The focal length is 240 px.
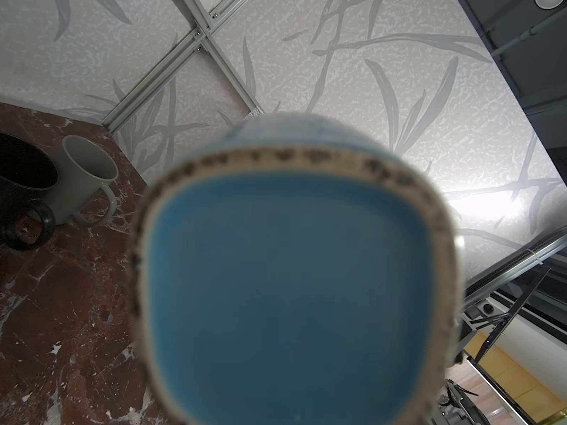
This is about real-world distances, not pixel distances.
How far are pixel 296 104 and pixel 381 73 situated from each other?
0.805ft

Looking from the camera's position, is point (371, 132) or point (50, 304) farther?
point (371, 132)

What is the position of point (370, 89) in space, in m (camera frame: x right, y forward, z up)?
(0.244, 0.675, 0.324)

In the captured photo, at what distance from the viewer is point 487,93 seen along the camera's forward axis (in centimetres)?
66.0

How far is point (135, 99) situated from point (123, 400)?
687mm

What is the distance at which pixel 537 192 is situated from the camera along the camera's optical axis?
69.4 centimetres

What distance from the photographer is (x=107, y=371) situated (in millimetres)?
316

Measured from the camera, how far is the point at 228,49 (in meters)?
0.674

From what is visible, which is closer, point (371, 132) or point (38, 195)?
point (38, 195)

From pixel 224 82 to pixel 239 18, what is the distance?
0.162m

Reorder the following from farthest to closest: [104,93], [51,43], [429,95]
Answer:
[429,95] > [104,93] > [51,43]

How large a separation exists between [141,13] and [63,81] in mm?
221

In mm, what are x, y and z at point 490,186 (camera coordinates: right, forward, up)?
(594, 699, 69)

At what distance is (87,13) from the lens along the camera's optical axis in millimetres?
442

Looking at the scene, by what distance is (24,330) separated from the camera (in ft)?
0.878

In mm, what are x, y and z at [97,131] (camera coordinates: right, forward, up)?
(-481, 601, 195)

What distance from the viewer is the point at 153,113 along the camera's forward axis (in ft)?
2.311

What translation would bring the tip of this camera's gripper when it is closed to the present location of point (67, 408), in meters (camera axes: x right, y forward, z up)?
(-0.239, 0.167, -0.156)

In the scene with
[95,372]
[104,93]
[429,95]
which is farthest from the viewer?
[429,95]

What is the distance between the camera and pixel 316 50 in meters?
0.666

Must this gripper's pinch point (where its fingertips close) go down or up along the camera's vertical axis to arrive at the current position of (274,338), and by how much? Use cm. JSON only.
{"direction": "up", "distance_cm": 2.2}

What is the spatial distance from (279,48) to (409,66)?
36.0cm

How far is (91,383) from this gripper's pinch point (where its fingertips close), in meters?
0.345

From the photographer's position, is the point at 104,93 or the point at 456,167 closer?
the point at 104,93

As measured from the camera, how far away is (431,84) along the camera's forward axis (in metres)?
0.665

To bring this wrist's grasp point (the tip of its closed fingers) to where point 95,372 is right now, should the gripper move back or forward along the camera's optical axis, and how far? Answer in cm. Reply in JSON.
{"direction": "forward", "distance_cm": 21.0}

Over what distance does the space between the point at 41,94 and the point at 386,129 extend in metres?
0.839
